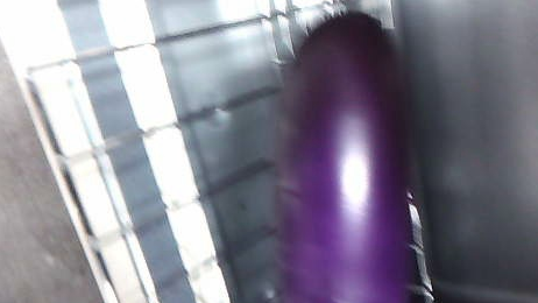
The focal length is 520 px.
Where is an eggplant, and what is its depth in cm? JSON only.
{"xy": [345, 270], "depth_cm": 15.1}
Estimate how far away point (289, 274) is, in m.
0.16
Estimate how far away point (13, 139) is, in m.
0.19
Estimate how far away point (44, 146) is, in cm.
20.2
